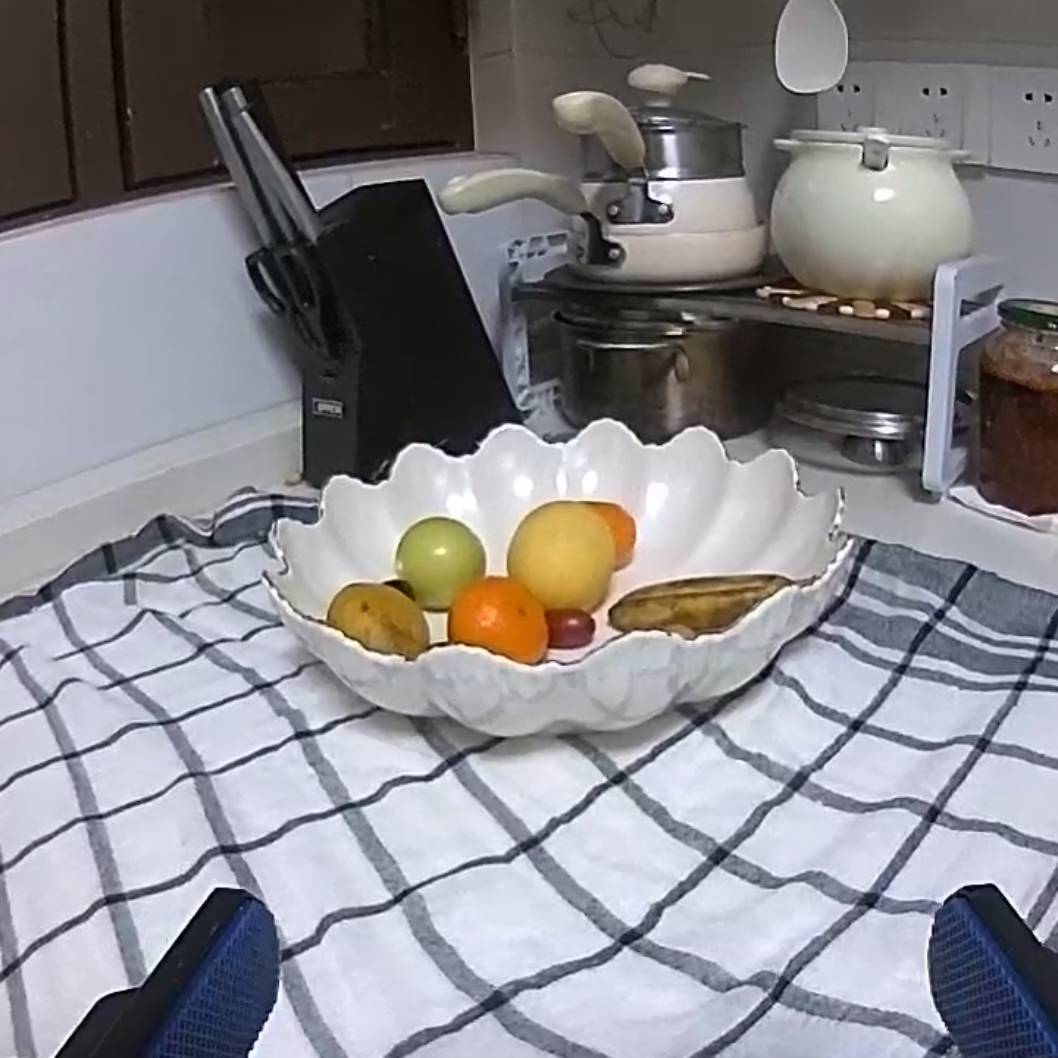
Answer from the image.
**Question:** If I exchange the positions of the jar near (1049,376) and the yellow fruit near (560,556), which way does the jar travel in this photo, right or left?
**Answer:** left

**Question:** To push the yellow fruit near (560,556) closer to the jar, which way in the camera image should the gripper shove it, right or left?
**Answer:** right

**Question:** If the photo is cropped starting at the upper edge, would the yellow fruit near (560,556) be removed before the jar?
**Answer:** no

